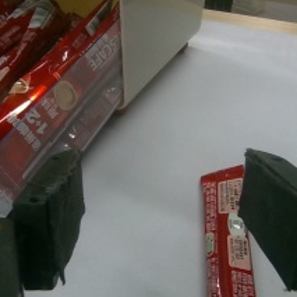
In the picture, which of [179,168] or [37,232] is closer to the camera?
[37,232]

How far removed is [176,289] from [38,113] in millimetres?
110

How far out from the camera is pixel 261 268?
0.512 ft

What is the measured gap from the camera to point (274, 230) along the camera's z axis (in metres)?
0.083

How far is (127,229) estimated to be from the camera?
0.171 metres

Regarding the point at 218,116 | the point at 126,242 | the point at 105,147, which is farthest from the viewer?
the point at 218,116

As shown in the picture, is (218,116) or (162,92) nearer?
(218,116)

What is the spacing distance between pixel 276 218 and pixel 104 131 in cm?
16.6

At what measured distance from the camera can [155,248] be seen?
0.534ft

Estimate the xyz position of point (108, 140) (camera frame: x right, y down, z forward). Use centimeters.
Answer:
(-3.0, -0.6, 22.3)

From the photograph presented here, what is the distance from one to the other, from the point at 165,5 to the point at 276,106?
0.403 feet

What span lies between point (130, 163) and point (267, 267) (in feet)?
0.333

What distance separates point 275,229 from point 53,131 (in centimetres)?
11.8

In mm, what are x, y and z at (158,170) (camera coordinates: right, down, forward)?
(6, 15, 203)

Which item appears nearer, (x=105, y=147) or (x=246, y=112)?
(x=105, y=147)

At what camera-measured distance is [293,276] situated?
0.244ft

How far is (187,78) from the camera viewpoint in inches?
11.26

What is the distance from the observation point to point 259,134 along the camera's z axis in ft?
0.757

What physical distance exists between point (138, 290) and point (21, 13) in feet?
0.673

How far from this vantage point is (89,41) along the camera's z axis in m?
0.176

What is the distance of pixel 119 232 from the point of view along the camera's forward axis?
16.9 cm

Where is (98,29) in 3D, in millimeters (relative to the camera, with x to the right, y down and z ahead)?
(-31, -73, 185)

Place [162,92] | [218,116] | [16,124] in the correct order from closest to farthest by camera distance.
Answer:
[16,124]
[218,116]
[162,92]
